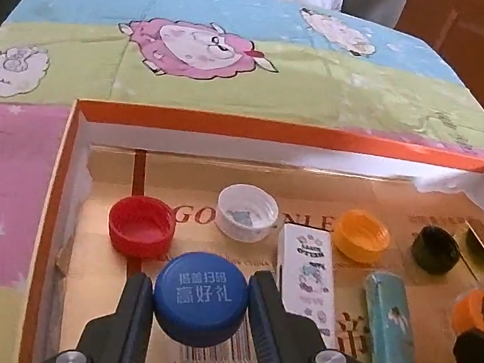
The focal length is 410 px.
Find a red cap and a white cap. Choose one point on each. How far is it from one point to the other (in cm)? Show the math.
Red cap: at (141, 228), depth ≈ 18.3 cm
White cap: at (246, 213), depth ≈ 19.7 cm
Offset across the image ≈ 5.0 cm
Depth offset = 19.7 - 18.3 = 1.4 cm
Straight-line distance = sqrt(offset across the image^2 + depth offset^2) = sqrt(5.0^2 + 1.4^2) = 5.2 cm
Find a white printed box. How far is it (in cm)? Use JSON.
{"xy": [309, 279], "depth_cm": 17.0}
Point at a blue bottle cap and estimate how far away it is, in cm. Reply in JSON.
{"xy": [201, 306], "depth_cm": 11.4}
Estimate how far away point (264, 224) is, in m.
0.193
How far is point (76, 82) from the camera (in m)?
0.269
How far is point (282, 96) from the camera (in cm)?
30.6
